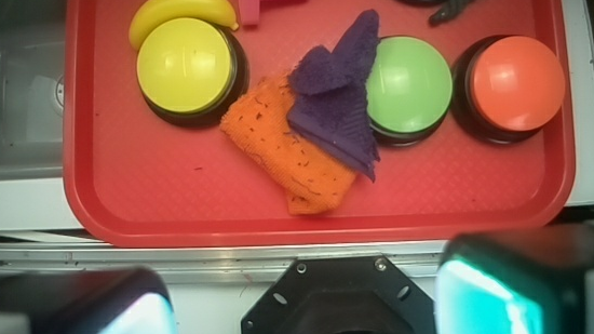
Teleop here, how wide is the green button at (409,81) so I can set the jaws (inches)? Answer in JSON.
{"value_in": 2.4}
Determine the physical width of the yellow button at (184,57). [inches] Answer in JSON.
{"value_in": 2.7}
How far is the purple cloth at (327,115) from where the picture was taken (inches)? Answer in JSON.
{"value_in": 9.9}
